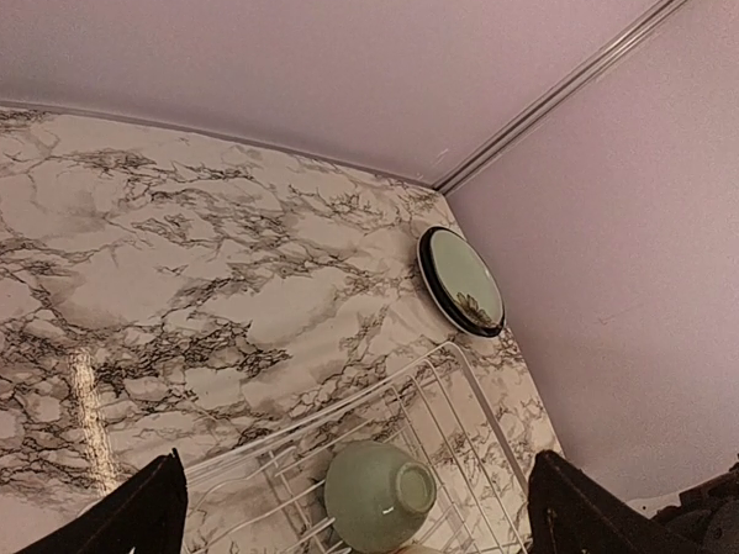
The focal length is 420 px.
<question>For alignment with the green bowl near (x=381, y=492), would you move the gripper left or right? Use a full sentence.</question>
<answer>Horizontally, the green bowl near (x=381, y=492) is offset from the gripper to the right.</answer>
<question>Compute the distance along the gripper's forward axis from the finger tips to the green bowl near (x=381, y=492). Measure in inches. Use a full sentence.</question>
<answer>The fingertips would come level with the green bowl near (x=381, y=492) after a forward move of 5.9 inches.</answer>
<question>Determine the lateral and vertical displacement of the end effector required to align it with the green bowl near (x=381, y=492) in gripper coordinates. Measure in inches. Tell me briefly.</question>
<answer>Move the gripper 1.0 inches right and 8.9 inches down.</answer>
